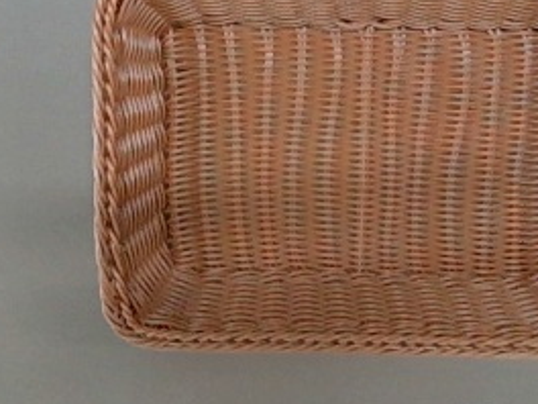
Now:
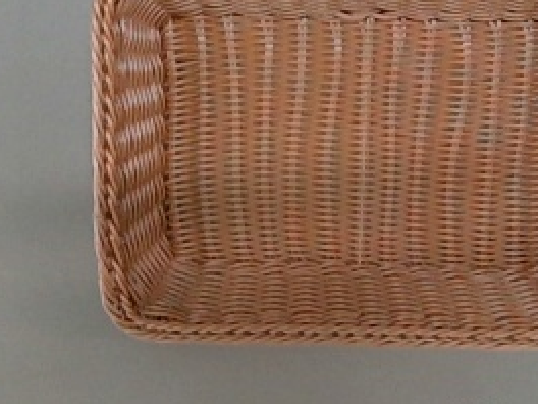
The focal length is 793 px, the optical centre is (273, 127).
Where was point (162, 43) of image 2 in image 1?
[162, 52]
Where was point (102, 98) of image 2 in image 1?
[103, 107]
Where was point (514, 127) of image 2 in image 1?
[514, 135]
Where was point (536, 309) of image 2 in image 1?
[537, 317]
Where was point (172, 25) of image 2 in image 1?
[172, 34]
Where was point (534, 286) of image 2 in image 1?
[535, 294]
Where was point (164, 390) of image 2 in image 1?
[164, 399]
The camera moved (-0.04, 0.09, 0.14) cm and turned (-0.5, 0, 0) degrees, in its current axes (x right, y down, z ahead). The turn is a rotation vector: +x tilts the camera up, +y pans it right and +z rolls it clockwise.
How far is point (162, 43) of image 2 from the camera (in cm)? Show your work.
Same point in image 1: (162, 52)
Lens distortion: small
With the camera's turn undone = (162, 52) rotated by (0.5, 0, 0) degrees = (162, 45)
Disparity in y = 45 - 43 = 2 px, too small to triangulate
Estimated depth ≈ 52.7 cm
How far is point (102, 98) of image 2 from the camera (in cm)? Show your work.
Same point in image 1: (103, 107)
Lens distortion: small
With the camera's turn undone = (103, 107) rotated by (0.5, 0, 0) degrees = (103, 100)
Disparity in y = 100 - 98 = 2 px, too small to triangulate
Estimated depth ≈ 47.6 cm
